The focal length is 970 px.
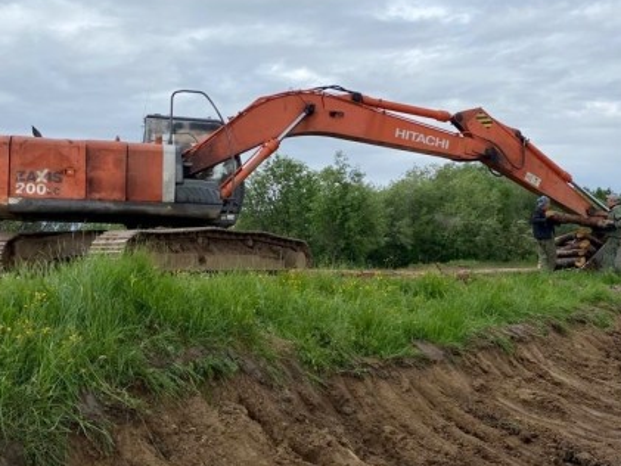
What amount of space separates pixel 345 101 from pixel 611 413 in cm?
678

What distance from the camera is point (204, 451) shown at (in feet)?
18.2

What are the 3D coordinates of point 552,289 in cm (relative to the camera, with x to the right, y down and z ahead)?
(390, 92, 1558)

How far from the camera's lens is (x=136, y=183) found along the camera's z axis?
41.3 feet

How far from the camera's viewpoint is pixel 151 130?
47.0ft

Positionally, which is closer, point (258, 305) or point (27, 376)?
point (27, 376)

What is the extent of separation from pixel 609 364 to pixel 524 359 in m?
2.34

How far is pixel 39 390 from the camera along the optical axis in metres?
4.94

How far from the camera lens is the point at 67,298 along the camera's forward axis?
6002mm

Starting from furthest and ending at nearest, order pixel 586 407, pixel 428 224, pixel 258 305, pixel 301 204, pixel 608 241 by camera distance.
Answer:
pixel 428 224 > pixel 301 204 > pixel 608 241 > pixel 586 407 > pixel 258 305

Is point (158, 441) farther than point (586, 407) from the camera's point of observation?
No

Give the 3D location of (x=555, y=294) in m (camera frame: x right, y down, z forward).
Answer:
(3.85, 0.96, 15.20)

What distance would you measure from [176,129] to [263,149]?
1381 mm

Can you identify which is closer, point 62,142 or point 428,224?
point 62,142

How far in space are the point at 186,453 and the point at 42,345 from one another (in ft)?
3.27

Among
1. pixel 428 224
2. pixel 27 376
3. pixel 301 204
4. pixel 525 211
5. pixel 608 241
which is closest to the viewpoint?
pixel 27 376

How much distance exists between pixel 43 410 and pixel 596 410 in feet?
22.2

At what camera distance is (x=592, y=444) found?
8.49 meters

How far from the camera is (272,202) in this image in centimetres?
4543

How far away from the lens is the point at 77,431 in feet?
16.4

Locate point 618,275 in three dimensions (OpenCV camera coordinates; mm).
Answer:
(6521, 889, 20405)

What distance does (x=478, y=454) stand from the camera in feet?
24.2

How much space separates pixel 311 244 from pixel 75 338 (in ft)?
135
